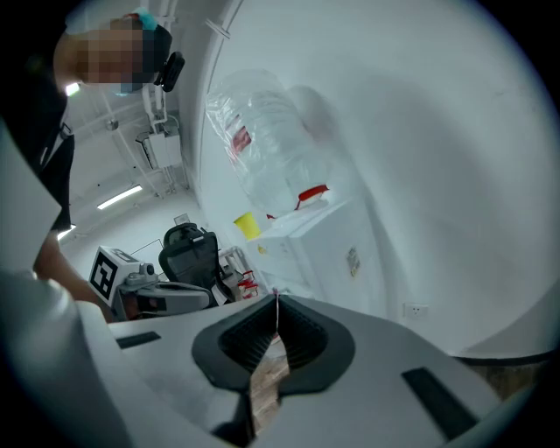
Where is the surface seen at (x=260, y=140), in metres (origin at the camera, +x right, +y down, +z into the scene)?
(-0.047, -0.208, 0.273)

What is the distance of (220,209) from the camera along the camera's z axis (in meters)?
1.789

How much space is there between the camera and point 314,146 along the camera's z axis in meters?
0.296

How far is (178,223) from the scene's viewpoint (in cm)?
344.6

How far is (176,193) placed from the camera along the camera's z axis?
347.1 cm

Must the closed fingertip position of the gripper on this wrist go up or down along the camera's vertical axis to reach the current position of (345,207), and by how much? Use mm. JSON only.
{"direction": "up", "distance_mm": 102}

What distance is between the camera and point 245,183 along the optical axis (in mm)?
354

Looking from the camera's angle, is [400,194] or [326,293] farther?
[400,194]

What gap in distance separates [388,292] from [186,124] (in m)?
3.190

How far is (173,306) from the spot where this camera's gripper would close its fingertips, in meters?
0.144

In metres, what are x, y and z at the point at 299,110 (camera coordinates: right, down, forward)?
(0.066, -0.407, 0.361)

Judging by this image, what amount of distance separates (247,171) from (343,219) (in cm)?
26.3

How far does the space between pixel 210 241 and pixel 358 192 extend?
0.984 meters

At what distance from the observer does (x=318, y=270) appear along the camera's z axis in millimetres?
213

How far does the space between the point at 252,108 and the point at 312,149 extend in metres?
0.186

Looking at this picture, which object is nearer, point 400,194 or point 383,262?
point 400,194

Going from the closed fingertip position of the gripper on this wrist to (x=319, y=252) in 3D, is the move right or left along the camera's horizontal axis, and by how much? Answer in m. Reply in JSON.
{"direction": "right", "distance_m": 0.075}

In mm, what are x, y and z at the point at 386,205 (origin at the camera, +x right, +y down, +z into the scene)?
(289, -66, 302)

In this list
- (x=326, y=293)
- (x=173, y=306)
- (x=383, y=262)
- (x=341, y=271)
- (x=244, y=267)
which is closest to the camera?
(x=173, y=306)

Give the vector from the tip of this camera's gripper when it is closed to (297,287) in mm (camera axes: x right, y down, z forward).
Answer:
(50, 97, 217)

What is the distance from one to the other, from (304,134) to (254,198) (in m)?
0.219

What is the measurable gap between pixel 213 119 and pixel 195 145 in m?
1.929

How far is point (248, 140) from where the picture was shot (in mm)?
277

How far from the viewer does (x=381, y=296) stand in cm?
36.4

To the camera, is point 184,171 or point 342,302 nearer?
point 342,302

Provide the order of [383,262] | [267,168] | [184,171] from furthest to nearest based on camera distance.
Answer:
[184,171]
[383,262]
[267,168]

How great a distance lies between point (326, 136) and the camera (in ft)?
1.139
